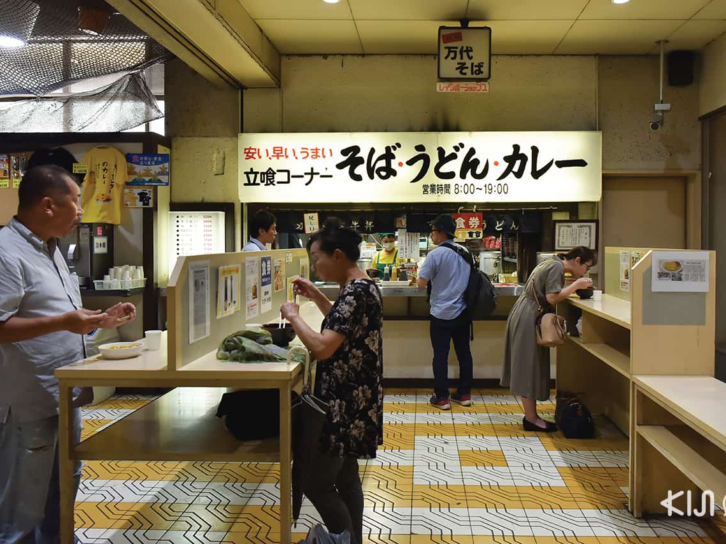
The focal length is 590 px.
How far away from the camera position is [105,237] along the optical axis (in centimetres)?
591

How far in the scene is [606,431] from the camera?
15.6 ft

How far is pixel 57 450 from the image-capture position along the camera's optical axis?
8.59 ft

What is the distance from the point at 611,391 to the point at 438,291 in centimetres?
171

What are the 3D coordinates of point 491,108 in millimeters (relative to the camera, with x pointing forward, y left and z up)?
(6328, -1375, 1753)

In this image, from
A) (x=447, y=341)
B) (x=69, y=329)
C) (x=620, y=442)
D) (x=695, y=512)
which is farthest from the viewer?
(x=447, y=341)

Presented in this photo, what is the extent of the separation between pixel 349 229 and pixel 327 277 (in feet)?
0.77

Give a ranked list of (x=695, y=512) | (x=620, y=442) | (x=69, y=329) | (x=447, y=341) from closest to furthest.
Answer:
1. (x=69, y=329)
2. (x=695, y=512)
3. (x=620, y=442)
4. (x=447, y=341)

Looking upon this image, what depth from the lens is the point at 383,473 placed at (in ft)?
12.9

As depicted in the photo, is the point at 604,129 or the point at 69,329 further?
the point at 604,129

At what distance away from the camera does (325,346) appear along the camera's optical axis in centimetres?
237

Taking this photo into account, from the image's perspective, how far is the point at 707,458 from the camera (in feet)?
9.73

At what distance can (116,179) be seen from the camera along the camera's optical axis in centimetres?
586

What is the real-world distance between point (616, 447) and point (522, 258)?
2.54m

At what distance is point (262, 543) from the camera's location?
9.86 feet

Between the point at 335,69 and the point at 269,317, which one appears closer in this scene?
the point at 269,317

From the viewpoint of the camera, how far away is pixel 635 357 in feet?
10.7

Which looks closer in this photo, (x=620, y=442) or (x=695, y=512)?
(x=695, y=512)

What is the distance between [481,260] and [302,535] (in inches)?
159

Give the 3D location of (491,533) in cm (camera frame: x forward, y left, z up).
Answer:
(310, -67, -137)

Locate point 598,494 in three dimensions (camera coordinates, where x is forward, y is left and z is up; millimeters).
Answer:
(3581, -1433, -1353)

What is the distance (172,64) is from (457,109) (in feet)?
10.2

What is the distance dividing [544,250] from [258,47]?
3565 millimetres
